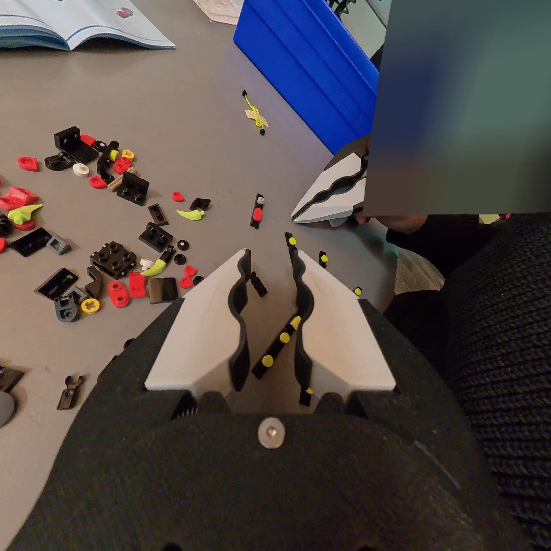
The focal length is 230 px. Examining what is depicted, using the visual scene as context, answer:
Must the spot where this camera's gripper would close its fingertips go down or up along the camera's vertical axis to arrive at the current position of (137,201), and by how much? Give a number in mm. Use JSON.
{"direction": "up", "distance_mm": 38}

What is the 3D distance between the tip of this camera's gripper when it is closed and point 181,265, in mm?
69

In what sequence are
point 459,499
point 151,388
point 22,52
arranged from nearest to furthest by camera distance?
point 459,499, point 151,388, point 22,52

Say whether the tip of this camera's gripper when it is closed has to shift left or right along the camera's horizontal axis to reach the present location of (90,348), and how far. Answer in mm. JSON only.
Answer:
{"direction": "left", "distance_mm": 95}

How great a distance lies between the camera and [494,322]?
160 millimetres

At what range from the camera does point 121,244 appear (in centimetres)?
14.8

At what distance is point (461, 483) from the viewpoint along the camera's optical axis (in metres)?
0.046

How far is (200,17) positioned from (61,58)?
0.274m

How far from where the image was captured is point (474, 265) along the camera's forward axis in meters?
0.214

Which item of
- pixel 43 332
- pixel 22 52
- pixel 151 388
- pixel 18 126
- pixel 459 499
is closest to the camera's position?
pixel 459 499

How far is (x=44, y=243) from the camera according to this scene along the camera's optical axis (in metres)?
0.124

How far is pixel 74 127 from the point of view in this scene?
5.89 inches

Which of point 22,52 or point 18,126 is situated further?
point 22,52

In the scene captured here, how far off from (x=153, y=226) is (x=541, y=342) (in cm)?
24.2

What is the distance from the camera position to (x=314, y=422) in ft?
0.171

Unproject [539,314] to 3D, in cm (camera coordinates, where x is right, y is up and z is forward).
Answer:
(15.8, -2.3, 13.8)

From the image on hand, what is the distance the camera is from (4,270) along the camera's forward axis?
0.112 m

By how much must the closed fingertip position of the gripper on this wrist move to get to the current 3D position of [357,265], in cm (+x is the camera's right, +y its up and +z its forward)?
(10.8, -0.2, 15.4)

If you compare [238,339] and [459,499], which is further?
[238,339]

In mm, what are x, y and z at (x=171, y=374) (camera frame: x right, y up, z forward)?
(-29, -28, 66)

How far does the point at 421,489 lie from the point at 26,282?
6.72 inches

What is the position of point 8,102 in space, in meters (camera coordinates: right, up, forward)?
(-0.166, 0.107, 0.144)

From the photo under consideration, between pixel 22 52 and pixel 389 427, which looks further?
pixel 22 52

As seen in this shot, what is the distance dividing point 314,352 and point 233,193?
19.5 cm

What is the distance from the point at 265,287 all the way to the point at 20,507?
6.22 inches

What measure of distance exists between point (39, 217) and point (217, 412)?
153 mm

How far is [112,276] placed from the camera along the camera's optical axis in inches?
5.32
